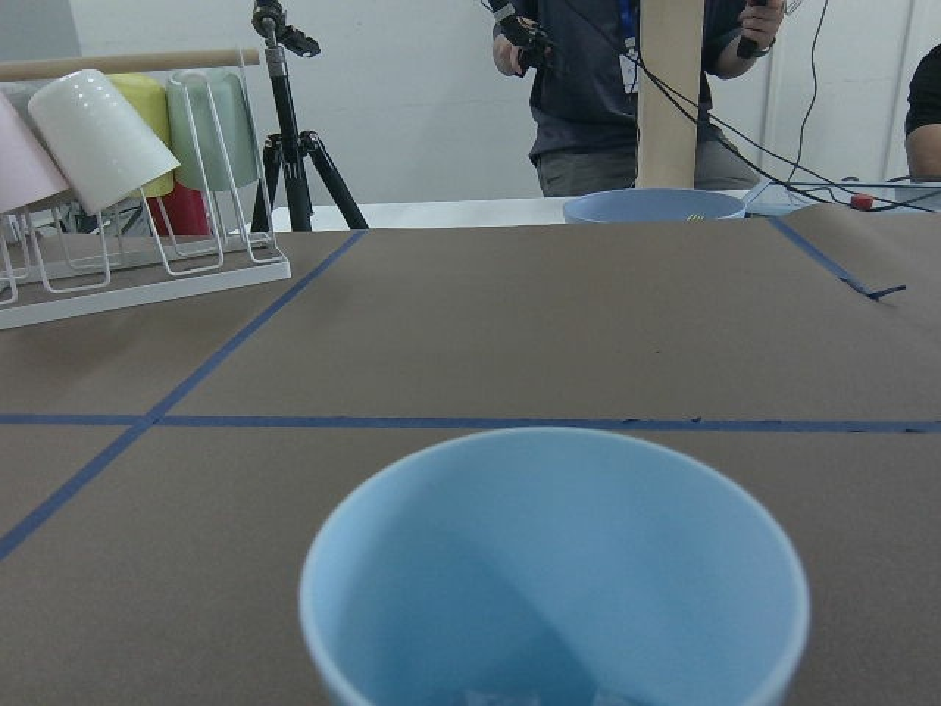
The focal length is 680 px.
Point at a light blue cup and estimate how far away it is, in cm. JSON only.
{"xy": [566, 567], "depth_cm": 14.8}
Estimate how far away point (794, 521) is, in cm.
24.5
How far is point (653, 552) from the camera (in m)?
0.138
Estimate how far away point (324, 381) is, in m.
0.377
